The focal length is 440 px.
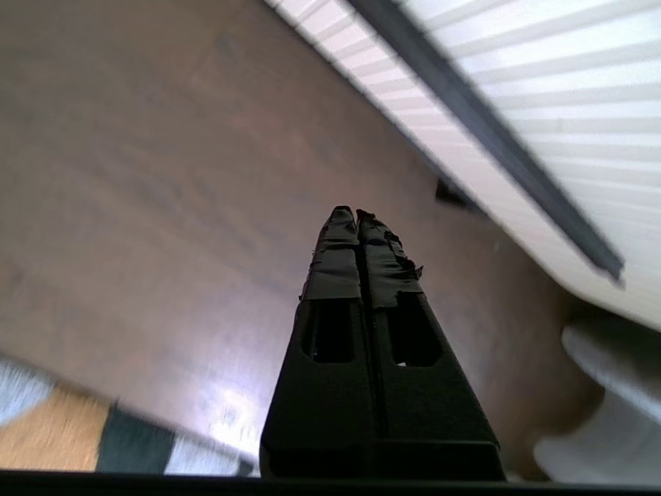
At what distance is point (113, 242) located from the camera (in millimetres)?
483

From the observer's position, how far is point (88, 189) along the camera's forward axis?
1.509ft

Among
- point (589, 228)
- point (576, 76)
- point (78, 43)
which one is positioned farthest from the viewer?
point (78, 43)

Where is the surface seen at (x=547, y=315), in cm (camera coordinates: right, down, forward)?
(35.3, 11.0, 73.3)

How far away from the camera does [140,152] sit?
46.8 centimetres

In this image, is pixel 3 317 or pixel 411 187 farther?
pixel 411 187

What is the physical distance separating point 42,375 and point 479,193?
20.40 inches

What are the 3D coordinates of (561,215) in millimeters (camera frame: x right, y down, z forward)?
(170, -24, 332)

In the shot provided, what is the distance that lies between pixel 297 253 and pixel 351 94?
0.21 meters

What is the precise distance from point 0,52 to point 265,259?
33.8 cm

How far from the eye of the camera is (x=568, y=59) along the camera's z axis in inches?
8.14

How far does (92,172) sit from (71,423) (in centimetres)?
29.7

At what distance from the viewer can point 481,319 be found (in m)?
0.69

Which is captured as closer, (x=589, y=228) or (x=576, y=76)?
(x=576, y=76)

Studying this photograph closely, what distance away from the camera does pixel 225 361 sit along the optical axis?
1.846 ft

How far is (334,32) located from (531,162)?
0.569 ft

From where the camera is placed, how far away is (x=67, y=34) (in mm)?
419

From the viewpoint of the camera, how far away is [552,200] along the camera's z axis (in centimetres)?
32.2

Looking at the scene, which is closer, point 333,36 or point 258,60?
point 333,36

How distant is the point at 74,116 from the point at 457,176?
39.3 centimetres

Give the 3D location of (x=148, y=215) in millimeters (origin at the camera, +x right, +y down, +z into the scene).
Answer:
(-204, -36, 488)

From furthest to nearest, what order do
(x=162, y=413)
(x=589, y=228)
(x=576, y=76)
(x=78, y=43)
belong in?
(x=162, y=413)
(x=78, y=43)
(x=589, y=228)
(x=576, y=76)

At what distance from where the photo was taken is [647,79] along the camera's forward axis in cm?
18.8
